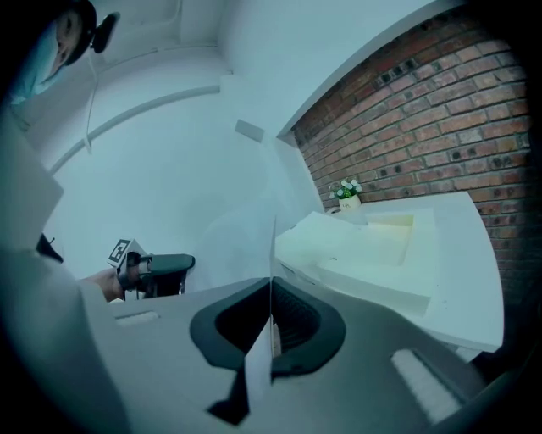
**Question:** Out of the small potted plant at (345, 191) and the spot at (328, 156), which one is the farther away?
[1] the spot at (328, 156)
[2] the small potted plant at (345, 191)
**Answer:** [1]

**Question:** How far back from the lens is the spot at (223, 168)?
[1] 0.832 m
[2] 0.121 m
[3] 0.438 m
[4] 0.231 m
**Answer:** [1]

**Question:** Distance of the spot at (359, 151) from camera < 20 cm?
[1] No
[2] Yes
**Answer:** [1]

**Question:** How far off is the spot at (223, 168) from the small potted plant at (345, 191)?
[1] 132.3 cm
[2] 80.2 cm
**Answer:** [2]

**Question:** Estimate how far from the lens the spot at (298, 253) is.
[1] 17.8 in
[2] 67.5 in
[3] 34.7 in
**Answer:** [1]

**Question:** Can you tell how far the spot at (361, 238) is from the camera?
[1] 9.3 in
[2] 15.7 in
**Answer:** [2]

